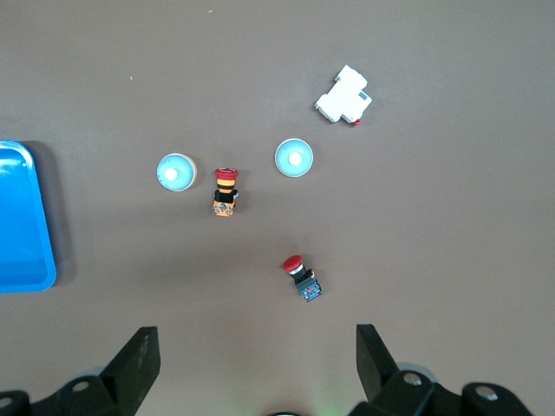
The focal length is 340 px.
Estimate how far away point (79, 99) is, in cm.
55.4
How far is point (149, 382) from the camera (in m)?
0.14
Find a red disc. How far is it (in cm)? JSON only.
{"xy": [293, 262], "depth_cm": 58.3}
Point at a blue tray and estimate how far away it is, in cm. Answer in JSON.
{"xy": [28, 269], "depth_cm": 60.9}
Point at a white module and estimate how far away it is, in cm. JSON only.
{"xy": [345, 101], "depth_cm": 52.0}
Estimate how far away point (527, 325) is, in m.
0.63
